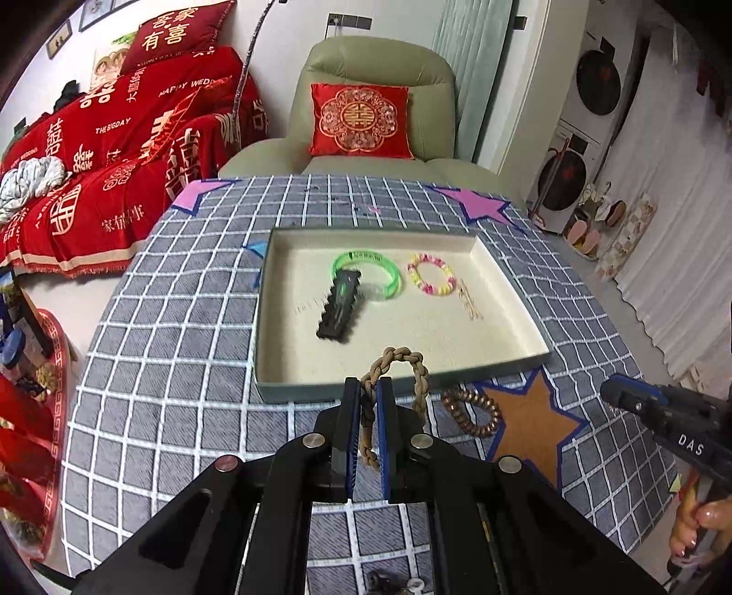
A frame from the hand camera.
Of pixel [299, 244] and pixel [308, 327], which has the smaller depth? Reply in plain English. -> Pixel [308, 327], by the look of it.
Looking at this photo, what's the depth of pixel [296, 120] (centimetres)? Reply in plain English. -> 101.9 cm from the camera.
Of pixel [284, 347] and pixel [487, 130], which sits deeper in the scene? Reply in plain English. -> Probably pixel [487, 130].
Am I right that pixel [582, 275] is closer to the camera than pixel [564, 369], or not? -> No
